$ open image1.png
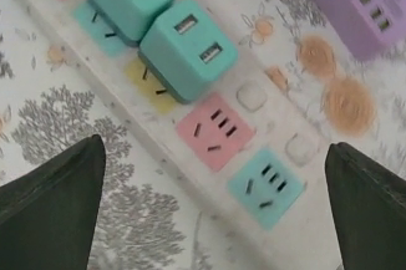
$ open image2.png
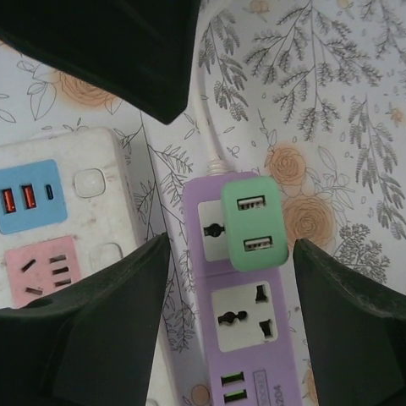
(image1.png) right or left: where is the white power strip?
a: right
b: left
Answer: a
